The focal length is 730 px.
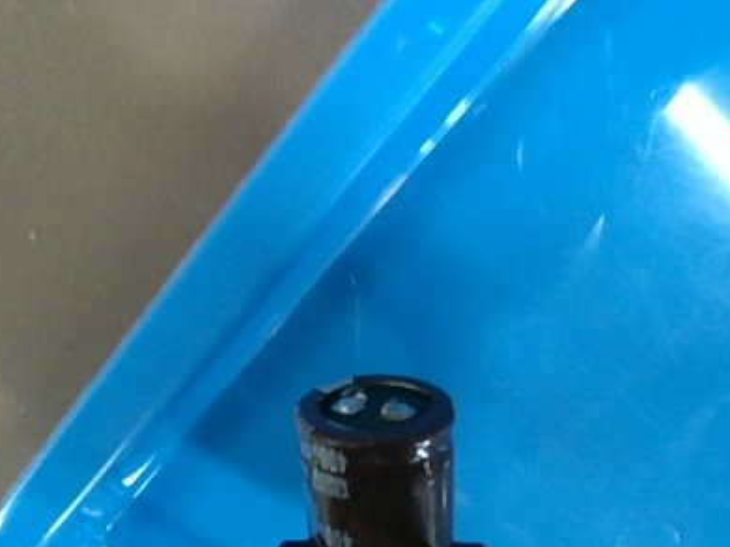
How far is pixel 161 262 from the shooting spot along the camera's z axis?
17.3 centimetres

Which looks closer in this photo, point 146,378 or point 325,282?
point 146,378

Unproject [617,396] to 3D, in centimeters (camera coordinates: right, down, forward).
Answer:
(6.1, 3.0, 16.9)

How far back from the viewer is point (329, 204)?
0.423 ft

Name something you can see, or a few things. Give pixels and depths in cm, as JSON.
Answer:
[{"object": "capacitor", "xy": [379, 534], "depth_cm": 12.7}]

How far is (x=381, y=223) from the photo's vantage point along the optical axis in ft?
0.53

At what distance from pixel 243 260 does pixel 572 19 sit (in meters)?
0.08

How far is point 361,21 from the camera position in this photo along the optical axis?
0.487ft

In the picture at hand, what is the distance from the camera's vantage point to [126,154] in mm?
165

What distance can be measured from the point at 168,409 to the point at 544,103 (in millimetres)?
114

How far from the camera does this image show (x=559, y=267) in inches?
6.25

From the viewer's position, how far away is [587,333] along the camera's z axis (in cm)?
16.3

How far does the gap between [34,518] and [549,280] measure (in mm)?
127

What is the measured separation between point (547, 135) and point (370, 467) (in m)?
0.08

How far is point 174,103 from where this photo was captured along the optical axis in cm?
16.0

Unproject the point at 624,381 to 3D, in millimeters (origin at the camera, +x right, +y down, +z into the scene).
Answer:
(62, 26, 167)

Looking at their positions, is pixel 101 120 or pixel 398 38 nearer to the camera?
pixel 398 38
